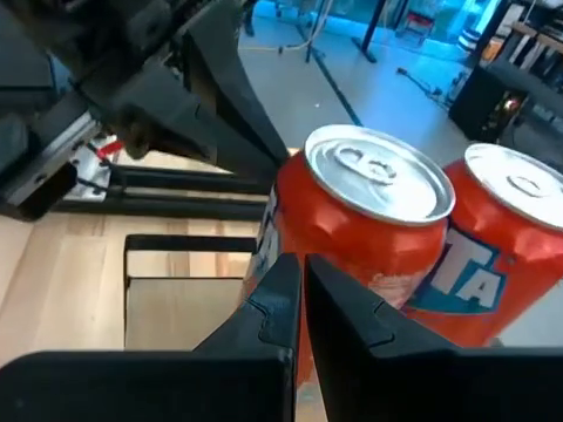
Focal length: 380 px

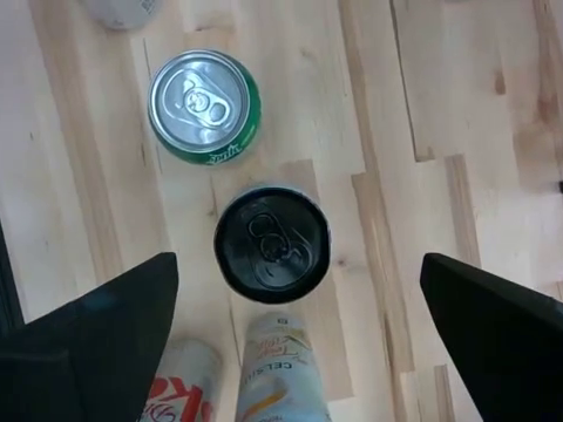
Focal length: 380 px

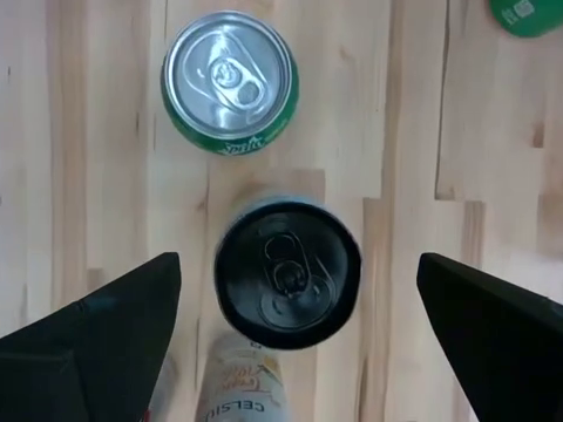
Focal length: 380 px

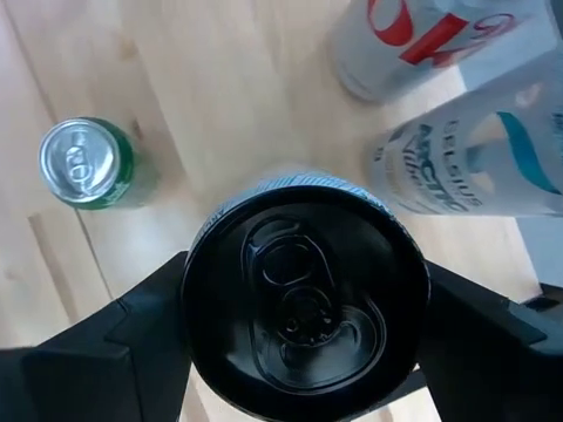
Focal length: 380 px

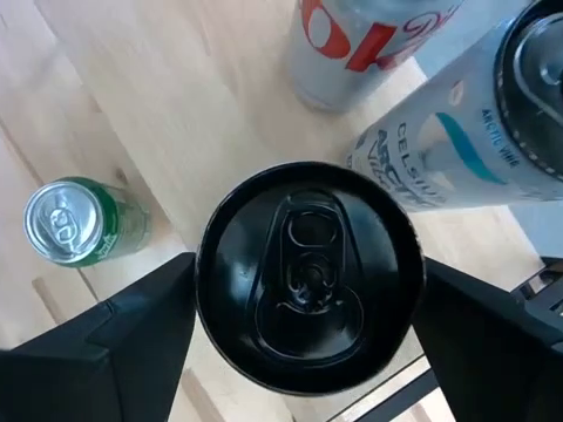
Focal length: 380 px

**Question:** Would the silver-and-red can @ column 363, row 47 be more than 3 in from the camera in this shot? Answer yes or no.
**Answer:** Yes

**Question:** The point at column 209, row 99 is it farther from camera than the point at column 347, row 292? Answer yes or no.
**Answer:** Yes

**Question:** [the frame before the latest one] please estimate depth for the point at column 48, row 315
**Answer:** 14.2 in

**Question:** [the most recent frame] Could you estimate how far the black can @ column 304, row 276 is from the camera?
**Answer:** 3.5 in

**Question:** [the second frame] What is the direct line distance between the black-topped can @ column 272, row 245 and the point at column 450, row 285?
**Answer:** 3.7 in

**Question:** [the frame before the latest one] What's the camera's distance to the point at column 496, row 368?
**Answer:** 2.6 in

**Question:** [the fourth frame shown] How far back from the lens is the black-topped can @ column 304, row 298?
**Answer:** 3.2 in

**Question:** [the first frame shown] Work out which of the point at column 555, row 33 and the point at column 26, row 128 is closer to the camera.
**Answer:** The point at column 26, row 128

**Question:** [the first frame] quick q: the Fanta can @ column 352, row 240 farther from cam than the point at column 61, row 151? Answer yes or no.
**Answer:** No

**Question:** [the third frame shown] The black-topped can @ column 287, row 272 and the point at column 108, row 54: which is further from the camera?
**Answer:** The point at column 108, row 54

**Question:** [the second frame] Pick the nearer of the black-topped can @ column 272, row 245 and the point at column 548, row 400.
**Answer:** The point at column 548, row 400

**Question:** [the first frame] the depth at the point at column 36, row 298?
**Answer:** 13.5 in

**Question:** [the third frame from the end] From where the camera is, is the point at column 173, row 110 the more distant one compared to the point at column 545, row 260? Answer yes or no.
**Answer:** No

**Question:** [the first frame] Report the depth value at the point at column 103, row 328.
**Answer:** 13.3 in

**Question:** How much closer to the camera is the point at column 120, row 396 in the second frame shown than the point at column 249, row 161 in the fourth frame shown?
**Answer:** 6.6 in

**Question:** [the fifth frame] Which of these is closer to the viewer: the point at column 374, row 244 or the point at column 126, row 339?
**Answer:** The point at column 126, row 339

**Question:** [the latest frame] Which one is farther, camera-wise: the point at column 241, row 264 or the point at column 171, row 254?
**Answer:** The point at column 171, row 254

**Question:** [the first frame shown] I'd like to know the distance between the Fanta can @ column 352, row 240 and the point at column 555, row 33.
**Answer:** 143.9 in

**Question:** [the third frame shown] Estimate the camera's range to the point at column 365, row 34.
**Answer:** 11.2 in

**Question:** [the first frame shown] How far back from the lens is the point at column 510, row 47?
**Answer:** 128.9 in

